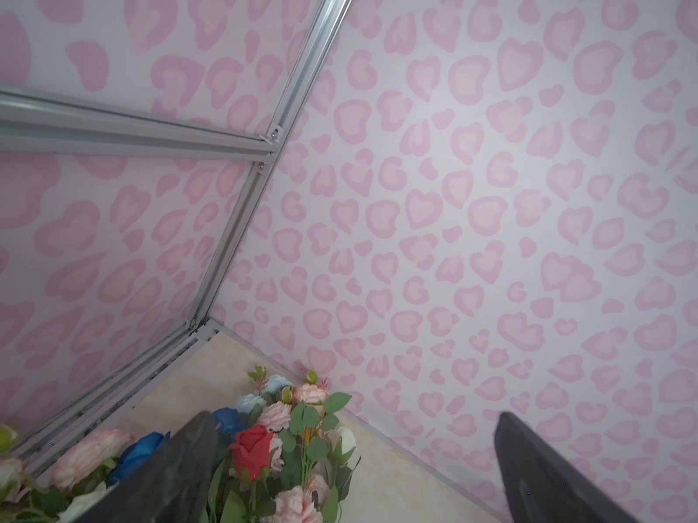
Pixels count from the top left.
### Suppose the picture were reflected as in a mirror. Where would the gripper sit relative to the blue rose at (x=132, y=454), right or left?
left

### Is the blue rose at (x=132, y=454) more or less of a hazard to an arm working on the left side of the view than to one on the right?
more

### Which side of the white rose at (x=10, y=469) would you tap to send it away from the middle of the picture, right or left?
right

